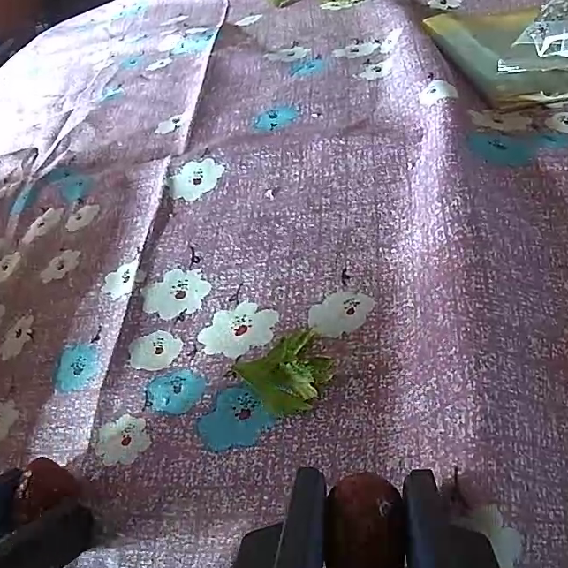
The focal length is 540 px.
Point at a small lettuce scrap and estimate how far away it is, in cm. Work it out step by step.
Pixel: (288, 374)
Edges: (254, 395), (324, 355)
Apparent span = sqrt((324 - 254)^2 + (395 - 355)^2) = 81 px
Real span: about 2.4 cm
Depth = focal length * real span / apparent span = 540 * 2.4 / 81 = 16.0 cm
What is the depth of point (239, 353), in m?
0.169
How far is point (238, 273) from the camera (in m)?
0.190
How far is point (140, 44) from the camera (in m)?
0.373
